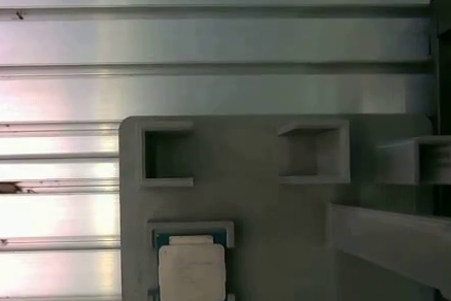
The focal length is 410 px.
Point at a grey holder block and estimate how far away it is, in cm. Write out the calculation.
Position in the image: (424, 159)
Endpoints: (418, 137), (418, 184)
Size in pixels = 184 - 137 = 47 px
True size ≈ 2.8 cm
Distance = focal length * true size / size in pixels = 410 * 2.8 / 47 = 24.4 cm
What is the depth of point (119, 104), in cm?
28.0
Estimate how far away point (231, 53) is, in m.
0.28
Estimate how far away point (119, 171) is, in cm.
27.4
